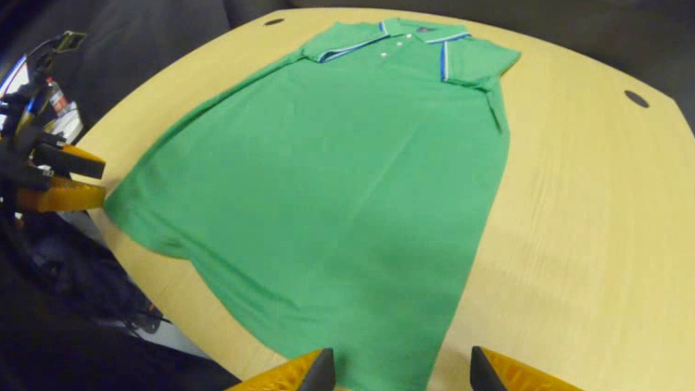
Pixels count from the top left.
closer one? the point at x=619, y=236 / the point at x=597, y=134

The point at x=619, y=236.

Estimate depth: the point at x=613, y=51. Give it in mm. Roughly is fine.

About 366 millimetres.

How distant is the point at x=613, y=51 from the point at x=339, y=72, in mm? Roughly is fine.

About 587 millimetres.

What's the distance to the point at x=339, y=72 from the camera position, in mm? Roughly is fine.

About 376 millimetres.

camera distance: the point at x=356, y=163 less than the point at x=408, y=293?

Nope.

